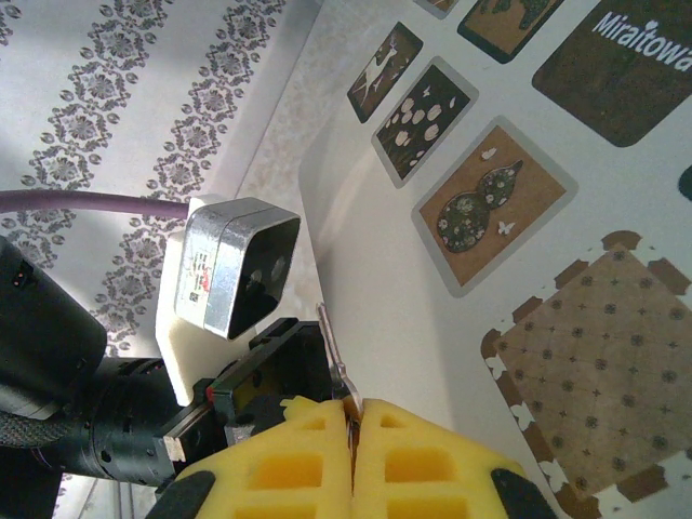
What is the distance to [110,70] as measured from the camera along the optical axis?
1.822ft

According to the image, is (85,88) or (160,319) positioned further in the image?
(85,88)

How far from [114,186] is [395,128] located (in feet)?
1.796

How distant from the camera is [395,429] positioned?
7.7 centimetres

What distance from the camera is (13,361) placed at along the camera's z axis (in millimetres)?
152

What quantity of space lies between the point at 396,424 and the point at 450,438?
11 millimetres

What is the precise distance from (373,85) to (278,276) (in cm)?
9.3

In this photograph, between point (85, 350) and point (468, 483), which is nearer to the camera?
point (468, 483)

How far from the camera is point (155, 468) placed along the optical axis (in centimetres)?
17.1

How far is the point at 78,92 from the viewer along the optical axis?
54.3 centimetres

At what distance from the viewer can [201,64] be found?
0.606 meters

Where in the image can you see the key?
(335, 362)

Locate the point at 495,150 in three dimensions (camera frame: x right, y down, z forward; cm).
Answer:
(4.0, -3.1, 11.4)

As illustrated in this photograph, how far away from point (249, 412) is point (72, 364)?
8.4 cm

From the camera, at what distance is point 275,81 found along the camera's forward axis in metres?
0.661

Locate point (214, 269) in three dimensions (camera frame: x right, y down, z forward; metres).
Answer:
(-0.043, 0.002, 0.139)

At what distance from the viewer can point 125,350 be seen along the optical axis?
25.06 inches

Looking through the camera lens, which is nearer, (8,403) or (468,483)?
(468,483)
